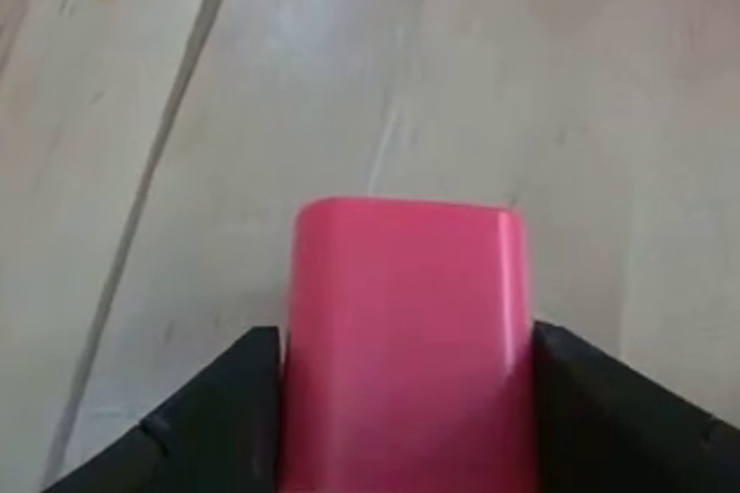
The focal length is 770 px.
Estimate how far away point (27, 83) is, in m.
0.144
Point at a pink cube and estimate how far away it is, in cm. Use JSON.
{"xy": [407, 348], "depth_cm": 9.4}
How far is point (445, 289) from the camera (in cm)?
9.7
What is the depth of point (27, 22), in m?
0.149
